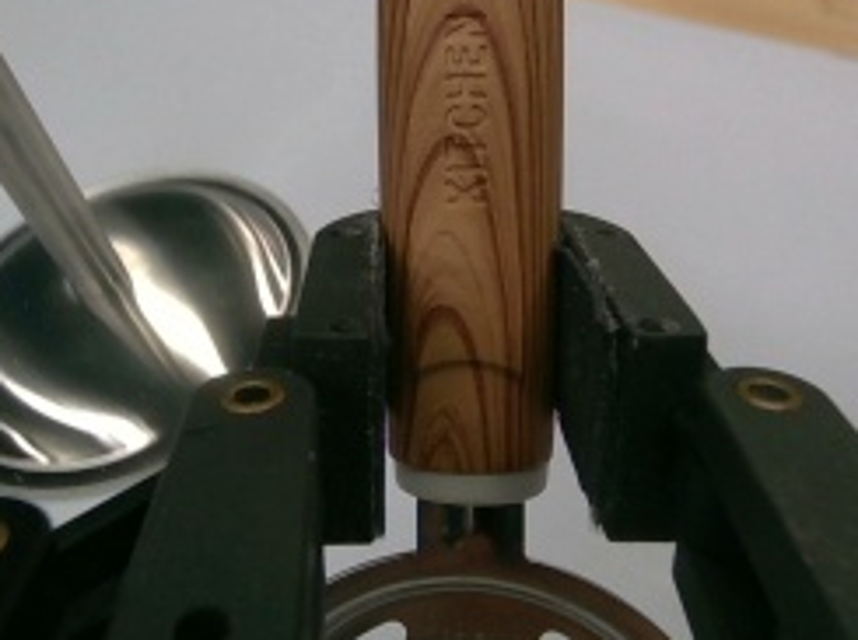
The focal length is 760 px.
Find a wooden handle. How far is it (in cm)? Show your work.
Position in the image: (467, 152)
Edges: (383, 171), (558, 171)
Size in the image = 558 - 383 = 175 px
True size ~ 2.2 cm
Distance = focal length * true size / size in the image = 760 * 2.2 / 175 = 9.6 cm
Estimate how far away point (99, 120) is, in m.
0.377
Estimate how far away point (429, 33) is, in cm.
9.0
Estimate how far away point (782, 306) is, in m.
0.251
